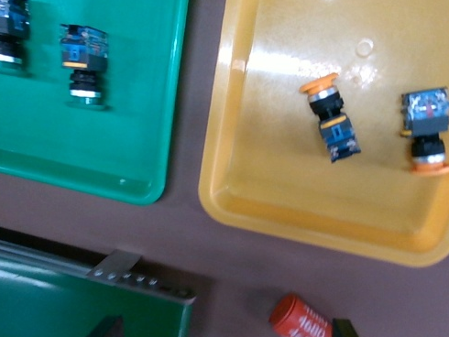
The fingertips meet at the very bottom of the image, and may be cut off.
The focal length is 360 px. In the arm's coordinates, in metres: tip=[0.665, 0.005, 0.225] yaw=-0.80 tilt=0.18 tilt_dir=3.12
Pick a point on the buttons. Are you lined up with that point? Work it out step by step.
Buttons: pixel (0, 27)
Going straight down, the gripper lands at: (270, 201)
Error right in the image ≈ -0.264 m
Error up in the image ≈ 0.181 m
Image right, in the arm's axes = (cos(yaw), sin(yaw)) = (cos(-0.80), sin(-0.80)) = (0.697, -0.717)
Image up, in the arm's axes = (-sin(yaw), cos(yaw)) = (0.717, 0.697)
Move = error right × image right + error up × image up = -0.264 × (0.697, -0.717) + 0.181 × (0.717, 0.697) = (-0.054, 0.315) m
New position = tip + move = (0.665, 0.005) + (-0.054, 0.315) = (0.611, 0.320) m
Distance to move = √((-0.054)² + 0.315²) = 0.320 m
Lined up (within 0.02 m)? 0.320 ≥ 0.02, so no
